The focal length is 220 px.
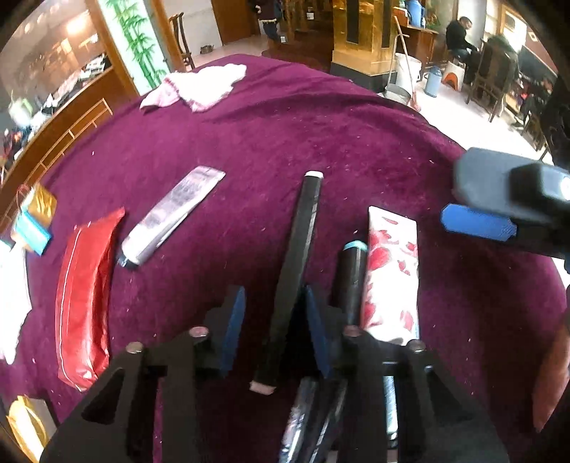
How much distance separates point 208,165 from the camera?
0.198m

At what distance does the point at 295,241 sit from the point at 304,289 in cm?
3.0

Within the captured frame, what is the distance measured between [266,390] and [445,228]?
6.72 inches

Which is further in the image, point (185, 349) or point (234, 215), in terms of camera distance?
point (234, 215)

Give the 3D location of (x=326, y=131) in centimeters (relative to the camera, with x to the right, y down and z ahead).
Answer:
(5.3, -10.4, 20.1)

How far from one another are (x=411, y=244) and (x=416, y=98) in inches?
90.73

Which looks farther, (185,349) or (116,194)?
(116,194)

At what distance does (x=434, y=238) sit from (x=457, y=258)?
2.7 centimetres

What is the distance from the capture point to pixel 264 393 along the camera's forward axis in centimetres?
10.2

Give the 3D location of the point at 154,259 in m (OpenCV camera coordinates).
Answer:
(-0.096, 0.020, 0.156)

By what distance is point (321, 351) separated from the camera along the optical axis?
7.5cm

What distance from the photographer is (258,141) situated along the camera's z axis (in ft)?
0.671

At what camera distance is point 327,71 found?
171.9cm

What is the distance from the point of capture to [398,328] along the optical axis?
0.284 feet

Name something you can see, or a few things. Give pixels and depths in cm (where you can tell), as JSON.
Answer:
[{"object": "rose-print tube", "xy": [390, 278], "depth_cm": 10.5}, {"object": "long black marker", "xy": [298, 256], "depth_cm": 13.0}, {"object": "red pouch", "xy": [84, 296]}, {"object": "blue box", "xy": [34, 221]}, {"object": "silver tube", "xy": [171, 214], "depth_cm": 16.0}, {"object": "purple tablecloth", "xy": [321, 118], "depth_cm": 21.3}]

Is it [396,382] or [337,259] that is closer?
[396,382]

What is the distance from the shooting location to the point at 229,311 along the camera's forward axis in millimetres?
94

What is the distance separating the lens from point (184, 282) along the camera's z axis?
144 millimetres
